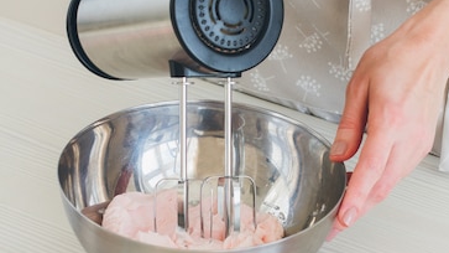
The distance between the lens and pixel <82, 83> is 1.329 m.
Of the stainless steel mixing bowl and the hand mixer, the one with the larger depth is the stainless steel mixing bowl.
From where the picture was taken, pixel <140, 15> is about 0.974 m away.
